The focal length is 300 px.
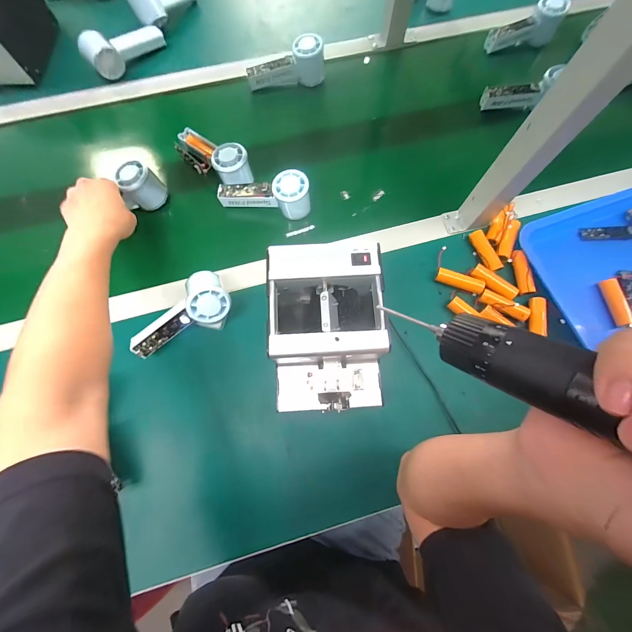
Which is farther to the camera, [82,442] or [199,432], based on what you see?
[199,432]

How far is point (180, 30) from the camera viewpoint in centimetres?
63.3

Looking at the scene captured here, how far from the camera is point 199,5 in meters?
0.662

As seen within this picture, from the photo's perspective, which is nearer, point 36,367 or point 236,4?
point 36,367

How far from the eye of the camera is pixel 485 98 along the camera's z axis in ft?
1.806

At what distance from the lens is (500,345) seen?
0.495ft

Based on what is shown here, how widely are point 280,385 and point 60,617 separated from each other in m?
0.225

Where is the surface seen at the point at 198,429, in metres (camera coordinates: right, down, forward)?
(-0.172, 0.165, 0.441)

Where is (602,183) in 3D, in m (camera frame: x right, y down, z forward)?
(0.496, -0.231, 0.504)

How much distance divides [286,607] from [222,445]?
0.212 m

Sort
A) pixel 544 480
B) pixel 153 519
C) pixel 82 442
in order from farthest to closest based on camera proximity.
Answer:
pixel 153 519
pixel 82 442
pixel 544 480

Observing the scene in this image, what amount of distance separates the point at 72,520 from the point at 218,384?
0.261 metres

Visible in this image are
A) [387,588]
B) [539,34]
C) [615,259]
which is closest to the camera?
[387,588]

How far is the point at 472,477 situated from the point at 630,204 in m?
0.591

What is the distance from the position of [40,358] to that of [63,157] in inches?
34.31

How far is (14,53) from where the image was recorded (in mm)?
526

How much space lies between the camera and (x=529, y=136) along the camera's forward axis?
0.336 meters

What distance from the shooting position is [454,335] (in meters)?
0.170

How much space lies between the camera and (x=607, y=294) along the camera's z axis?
43.4 centimetres

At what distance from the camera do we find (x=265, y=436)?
44.6 cm

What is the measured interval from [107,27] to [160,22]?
165 millimetres

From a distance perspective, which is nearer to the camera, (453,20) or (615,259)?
(615,259)

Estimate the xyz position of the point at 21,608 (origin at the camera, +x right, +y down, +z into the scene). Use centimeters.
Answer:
(-15.1, 15.0, 15.8)
